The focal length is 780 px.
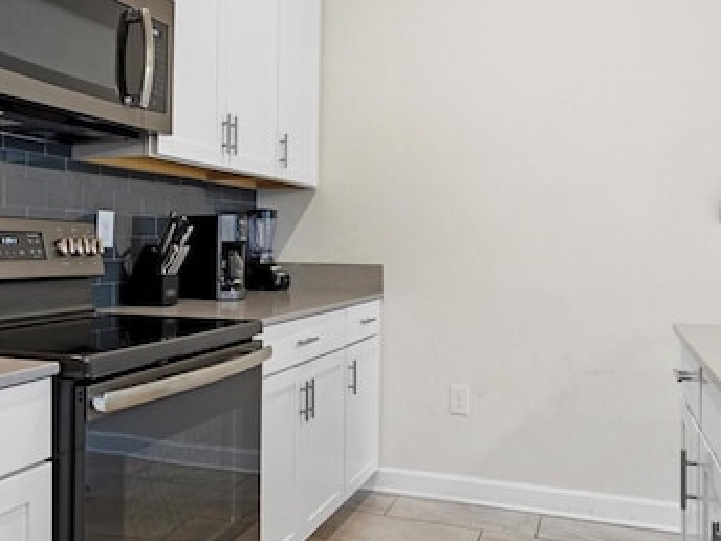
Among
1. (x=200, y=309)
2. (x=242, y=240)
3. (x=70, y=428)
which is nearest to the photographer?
(x=70, y=428)

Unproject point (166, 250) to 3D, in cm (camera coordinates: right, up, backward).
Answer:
(-63, 7, -251)

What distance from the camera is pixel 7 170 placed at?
2.04m

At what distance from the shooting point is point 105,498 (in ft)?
4.71

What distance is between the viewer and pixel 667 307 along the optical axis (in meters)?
3.03

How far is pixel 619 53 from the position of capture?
9.98 ft

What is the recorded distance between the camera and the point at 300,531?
251 cm

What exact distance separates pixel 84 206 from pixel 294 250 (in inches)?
50.0

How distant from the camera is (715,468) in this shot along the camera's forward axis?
62.3 inches

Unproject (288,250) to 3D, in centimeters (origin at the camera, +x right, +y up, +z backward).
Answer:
(-33, 9, -352)

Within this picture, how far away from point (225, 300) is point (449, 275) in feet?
3.36

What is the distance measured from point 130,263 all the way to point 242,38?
0.88m

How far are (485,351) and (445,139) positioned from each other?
89 centimetres

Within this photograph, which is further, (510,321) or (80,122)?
(510,321)

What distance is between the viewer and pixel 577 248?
3.12 m

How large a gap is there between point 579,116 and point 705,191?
54 centimetres

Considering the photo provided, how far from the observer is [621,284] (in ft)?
10.1

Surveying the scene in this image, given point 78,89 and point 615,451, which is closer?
point 78,89

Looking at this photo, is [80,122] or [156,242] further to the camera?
[156,242]

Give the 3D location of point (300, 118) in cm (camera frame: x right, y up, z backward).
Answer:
(-25, 63, -322)

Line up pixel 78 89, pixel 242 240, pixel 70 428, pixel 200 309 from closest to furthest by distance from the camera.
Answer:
pixel 70 428, pixel 78 89, pixel 200 309, pixel 242 240

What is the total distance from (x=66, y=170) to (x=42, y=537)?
1249 millimetres

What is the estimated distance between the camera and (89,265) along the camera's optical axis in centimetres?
217
